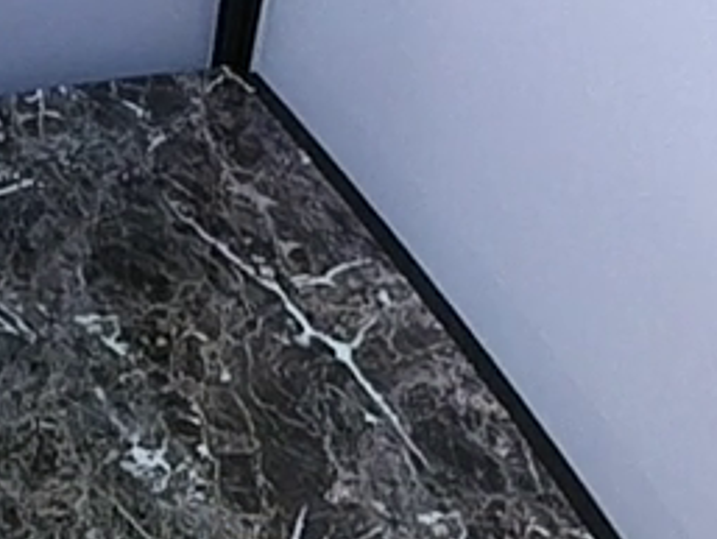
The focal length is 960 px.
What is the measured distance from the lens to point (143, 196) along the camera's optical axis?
2.312 ft

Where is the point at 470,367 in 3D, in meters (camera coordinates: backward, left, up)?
(-0.655, -0.077, -0.065)

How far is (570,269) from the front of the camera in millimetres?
614

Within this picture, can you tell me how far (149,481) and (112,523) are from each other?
1.39 inches

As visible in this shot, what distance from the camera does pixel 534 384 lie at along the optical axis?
658 millimetres

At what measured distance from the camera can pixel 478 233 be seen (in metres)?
0.687

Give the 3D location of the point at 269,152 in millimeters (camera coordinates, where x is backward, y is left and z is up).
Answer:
(-788, 72, 97)

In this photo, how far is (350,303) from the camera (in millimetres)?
673

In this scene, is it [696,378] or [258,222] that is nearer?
[696,378]

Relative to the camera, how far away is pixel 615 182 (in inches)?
22.44

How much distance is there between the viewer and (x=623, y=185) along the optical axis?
56.7cm

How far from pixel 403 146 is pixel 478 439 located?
0.819 feet

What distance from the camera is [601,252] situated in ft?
1.931

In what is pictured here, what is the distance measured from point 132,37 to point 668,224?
539mm

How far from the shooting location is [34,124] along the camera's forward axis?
29.32 inches

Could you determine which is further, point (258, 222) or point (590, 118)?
point (258, 222)

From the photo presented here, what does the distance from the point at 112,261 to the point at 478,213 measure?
0.853ft

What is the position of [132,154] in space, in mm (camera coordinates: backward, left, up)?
(-742, 177, 92)

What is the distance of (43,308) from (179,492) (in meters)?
0.164

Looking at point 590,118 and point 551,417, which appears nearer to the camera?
point 590,118

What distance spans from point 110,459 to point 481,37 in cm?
37.2

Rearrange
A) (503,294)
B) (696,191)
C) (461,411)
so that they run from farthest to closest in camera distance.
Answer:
(503,294)
(461,411)
(696,191)

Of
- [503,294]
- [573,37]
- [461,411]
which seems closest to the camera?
[573,37]
